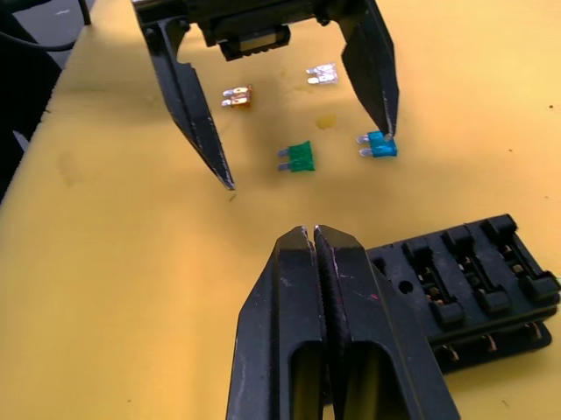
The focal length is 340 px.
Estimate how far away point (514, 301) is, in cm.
11.1
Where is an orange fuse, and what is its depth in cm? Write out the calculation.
Location: (237, 97)
Endpoints: (223, 95), (252, 95)
Apparent size = 252 - 223 = 29 px
Actual size ≈ 1.8 cm
Distance from the camera = focal length × actual size / apparent size = 340 × 1.8 / 29 = 21.1 cm
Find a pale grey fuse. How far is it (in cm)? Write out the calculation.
Location: (322, 73)
Endpoints: (309, 77), (336, 72)
Apparent size = √((336 - 309)² + (77 - 72)²) = 27 px
Actual size ≈ 1.8 cm
Distance from the camera = focal length × actual size / apparent size = 340 × 1.8 / 27 = 22.7 cm
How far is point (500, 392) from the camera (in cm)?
12.1
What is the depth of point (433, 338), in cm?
10.9
